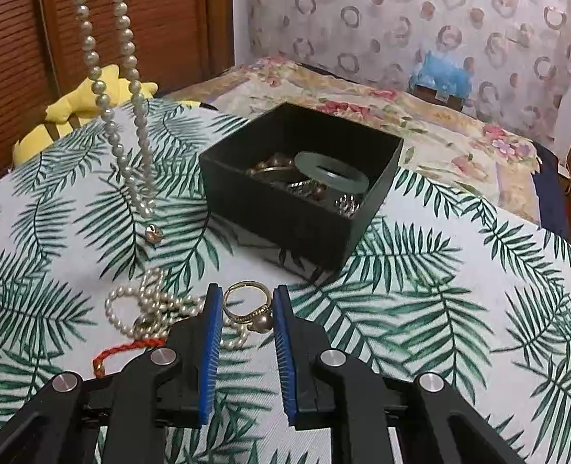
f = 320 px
Which is the closer of the two, the spot at pixel (x=137, y=50) or the spot at pixel (x=453, y=329)?
A: the spot at pixel (x=453, y=329)
B: the spot at pixel (x=137, y=50)
Answer: A
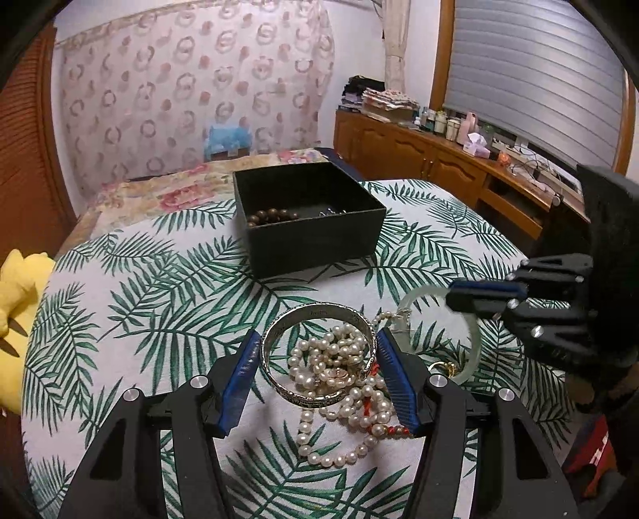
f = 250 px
Which is the closer of the two, the flowered bed at (x=168, y=192) or the wooden sideboard at (x=439, y=164)?
A: the flowered bed
B: the wooden sideboard
Answer: A
